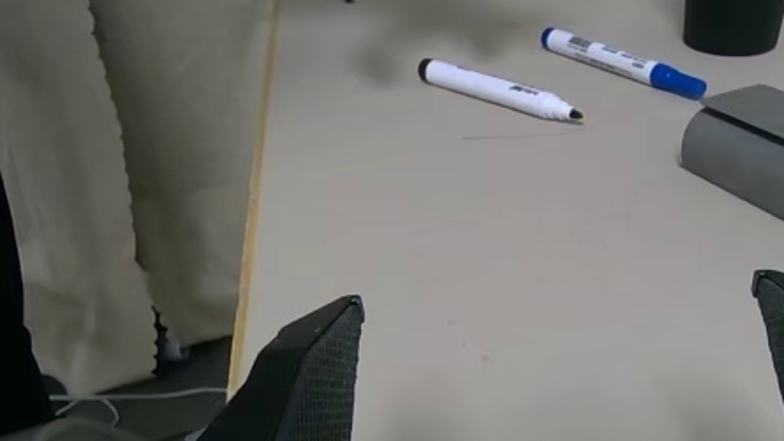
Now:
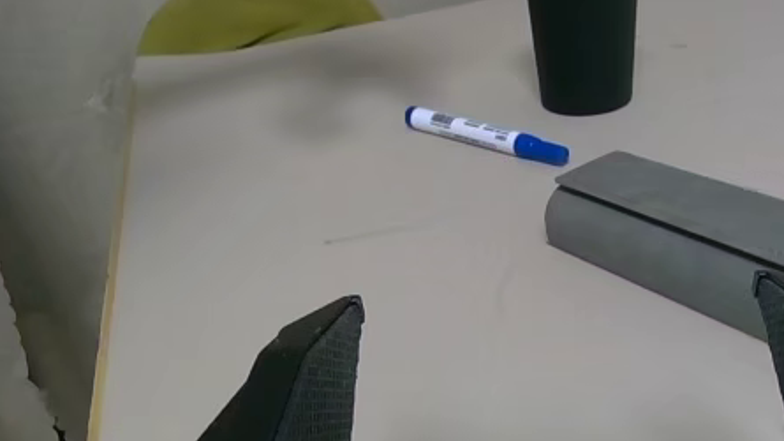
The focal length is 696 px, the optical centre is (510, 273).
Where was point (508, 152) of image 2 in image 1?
[644, 81]
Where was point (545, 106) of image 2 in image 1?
[686, 43]
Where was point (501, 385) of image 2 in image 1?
[629, 281]
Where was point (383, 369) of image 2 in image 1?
[517, 251]
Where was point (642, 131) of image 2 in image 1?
[782, 78]
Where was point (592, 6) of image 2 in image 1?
out of view
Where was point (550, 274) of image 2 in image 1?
[681, 194]
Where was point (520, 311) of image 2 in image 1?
[650, 221]
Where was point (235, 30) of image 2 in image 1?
out of view
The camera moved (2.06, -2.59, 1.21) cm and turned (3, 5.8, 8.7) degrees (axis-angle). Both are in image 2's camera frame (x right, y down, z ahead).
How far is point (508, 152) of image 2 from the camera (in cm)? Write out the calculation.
Same point in image 1: (644, 81)
Lens distortion: small
With the camera's turn undone = (644, 81) rotated by (-3, -5.8, -8.7) degrees = (544, 109)
Disparity in y = 109 - 152 = -43 px
Pixels from centre = 109 - 273 = -164 px
Depth = (focal length * move down - pixels from centre * move ahead) / disparity = (696 * (-2.59) - (-164) * 1.21) / (-43) = (-1802.64 - (-198.44)) / (-43) = -1604.2 / (-43) = 37.3 cm
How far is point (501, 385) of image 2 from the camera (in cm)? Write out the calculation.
Same point in image 1: (629, 281)
Lens distortion: small
With the camera's turn undone = (629, 281) rotated by (-3, -5.8, -8.7) degrees = (560, 304)
Disparity in y = 304 - 385 = -81 px
Pixels from centre = 304 - 273 = 31 px
Depth = (focal length * move down - pixels from centre * move ahead) / disparity = (696 * (-2.59) - 31 * 1.21) / (-81) = (-1802.64 - 37.51) / (-81) = -1840.15 / (-81) = 22.7 cm
